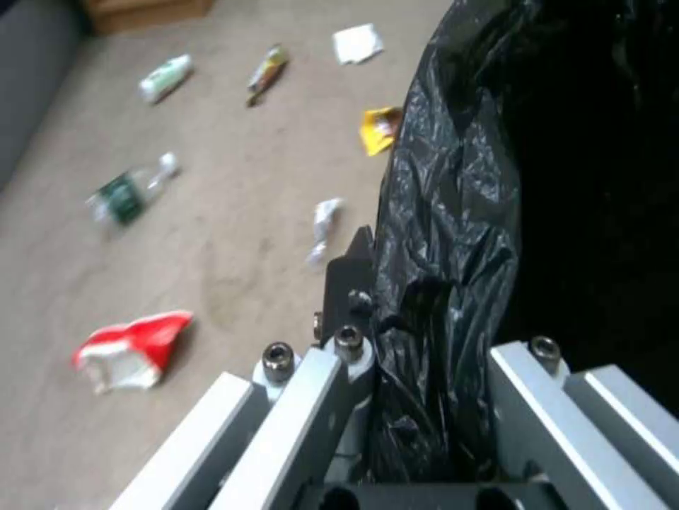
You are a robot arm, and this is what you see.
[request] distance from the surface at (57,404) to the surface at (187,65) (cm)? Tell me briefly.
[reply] That's roughly 72.2 cm.
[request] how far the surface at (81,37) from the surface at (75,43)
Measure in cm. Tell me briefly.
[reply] Somewhere around 5.5 cm.
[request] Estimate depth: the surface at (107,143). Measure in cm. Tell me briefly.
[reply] Estimated at 82.4 cm.
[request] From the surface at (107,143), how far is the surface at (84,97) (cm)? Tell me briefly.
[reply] Just about 26.0 cm.
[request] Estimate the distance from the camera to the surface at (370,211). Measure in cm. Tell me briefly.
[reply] It's 57.6 cm away.
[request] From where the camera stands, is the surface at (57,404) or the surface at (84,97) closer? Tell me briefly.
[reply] The surface at (57,404) is the nearer one.
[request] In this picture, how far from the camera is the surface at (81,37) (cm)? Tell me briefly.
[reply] Maybe 117.5 cm.
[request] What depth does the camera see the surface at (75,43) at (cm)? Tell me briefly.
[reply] It's 113.4 cm away.
